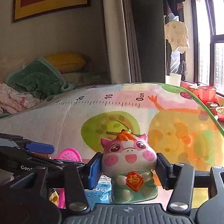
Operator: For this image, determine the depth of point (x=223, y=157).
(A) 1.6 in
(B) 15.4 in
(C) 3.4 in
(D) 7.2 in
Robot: (B)
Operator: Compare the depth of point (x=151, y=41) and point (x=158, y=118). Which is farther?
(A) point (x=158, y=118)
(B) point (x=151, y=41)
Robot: (B)
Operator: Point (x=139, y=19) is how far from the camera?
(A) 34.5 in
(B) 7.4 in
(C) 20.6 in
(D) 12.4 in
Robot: (A)
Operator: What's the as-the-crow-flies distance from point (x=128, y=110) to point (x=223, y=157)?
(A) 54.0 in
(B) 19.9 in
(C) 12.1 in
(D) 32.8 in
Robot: (C)
